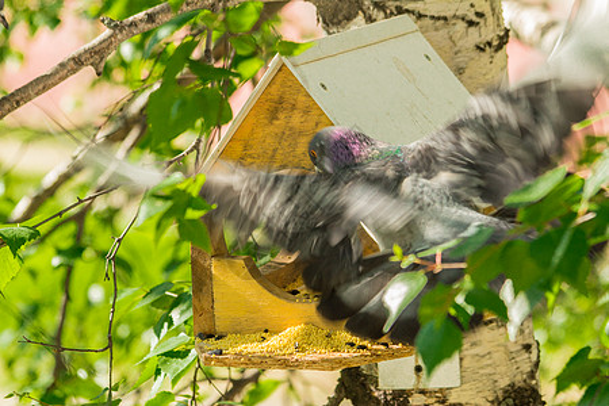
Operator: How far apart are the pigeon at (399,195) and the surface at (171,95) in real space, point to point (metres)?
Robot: roughly 0.30 m
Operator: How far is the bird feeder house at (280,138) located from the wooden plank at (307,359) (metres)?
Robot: About 0.36 m, straight-line.
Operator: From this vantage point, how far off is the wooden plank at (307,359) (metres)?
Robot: Somewhere near 1.32 m.
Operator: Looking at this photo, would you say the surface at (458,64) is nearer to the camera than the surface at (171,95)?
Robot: no
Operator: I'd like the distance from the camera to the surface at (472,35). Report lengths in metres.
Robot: Roughly 1.79 m.
